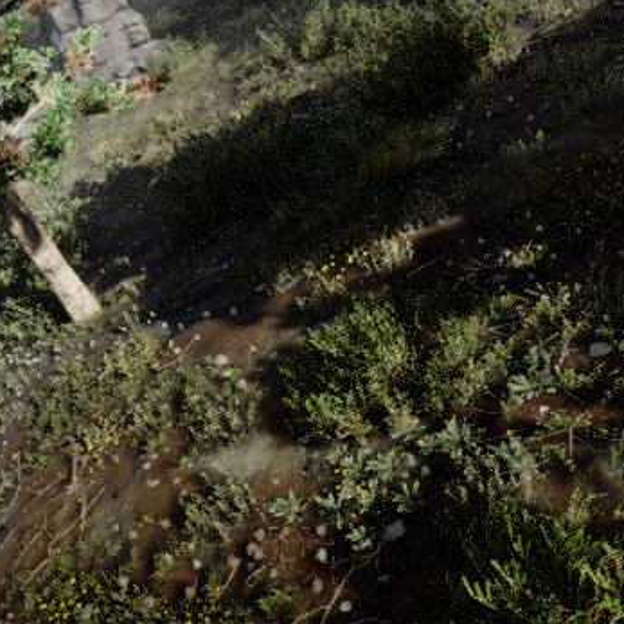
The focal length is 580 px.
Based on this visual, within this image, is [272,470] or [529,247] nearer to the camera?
[272,470]

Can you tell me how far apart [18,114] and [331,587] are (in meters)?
6.10

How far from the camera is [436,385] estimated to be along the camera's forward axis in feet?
11.9

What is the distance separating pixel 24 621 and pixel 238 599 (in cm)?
176

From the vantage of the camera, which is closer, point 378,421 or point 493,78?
point 378,421

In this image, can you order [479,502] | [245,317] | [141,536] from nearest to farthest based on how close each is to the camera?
[479,502] → [141,536] → [245,317]

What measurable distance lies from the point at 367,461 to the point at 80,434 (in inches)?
109

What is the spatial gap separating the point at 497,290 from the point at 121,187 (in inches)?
310

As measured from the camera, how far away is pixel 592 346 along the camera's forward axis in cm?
377

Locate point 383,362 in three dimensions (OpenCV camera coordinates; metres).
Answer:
(0.45, 0.35, 3.74)

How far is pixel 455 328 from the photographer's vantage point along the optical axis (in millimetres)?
4157

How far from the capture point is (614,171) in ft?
16.3

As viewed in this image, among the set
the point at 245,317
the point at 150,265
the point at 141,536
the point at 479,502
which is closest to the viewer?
the point at 479,502

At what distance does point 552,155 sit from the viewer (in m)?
5.44

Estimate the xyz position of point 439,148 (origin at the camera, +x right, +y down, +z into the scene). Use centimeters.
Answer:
(124, -156, 611)

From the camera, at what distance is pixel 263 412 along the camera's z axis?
170 inches

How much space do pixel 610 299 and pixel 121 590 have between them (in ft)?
12.4

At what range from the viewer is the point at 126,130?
12825mm

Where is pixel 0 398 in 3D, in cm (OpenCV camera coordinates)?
(-380, 107, 671)

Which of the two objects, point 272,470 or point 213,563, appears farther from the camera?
point 272,470

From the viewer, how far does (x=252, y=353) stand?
4.91 m

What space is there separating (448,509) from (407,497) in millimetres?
274

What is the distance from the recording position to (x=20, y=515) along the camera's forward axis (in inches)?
180
